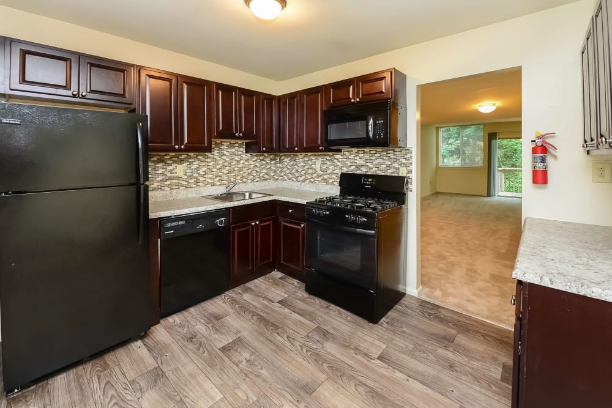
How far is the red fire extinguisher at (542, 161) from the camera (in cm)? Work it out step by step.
Edge pixels: (544, 133), (544, 185)
Physical size ≈ 36.2 cm
Size in pixels = 185 − 133 = 52 px
Focal length ≈ 280 px
Depth = focal length × physical size ÷ size in pixels = 280 × 36.2 ÷ 52 = 194.9 cm
